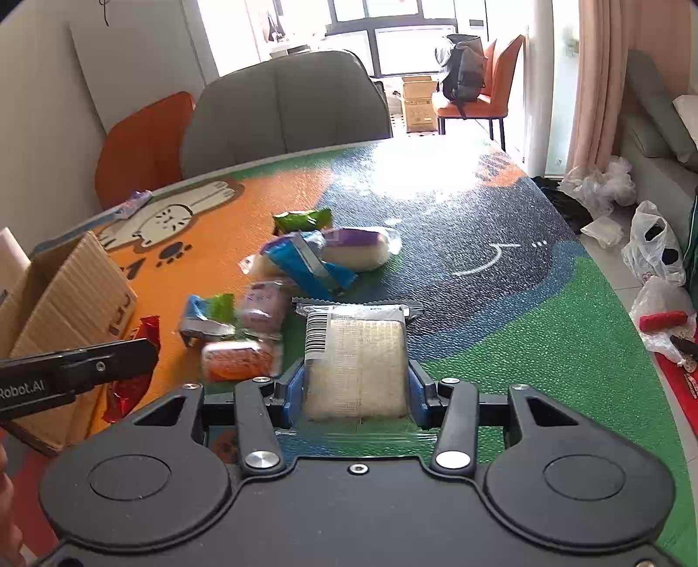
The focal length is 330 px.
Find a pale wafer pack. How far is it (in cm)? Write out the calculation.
Position in the image: (355, 362)
Edge pixels: (306, 362), (408, 362)
Size in the image = 408 - 306 = 102 px
Actual size ~ 4.1 cm
Distance from the camera = focal length * actual size / size in the image = 330 * 4.1 / 102 = 13.3 cm
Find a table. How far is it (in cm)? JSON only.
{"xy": [545, 305], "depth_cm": 22.3}
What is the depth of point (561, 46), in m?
1.06
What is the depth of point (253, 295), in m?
0.24
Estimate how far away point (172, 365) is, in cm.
23.7
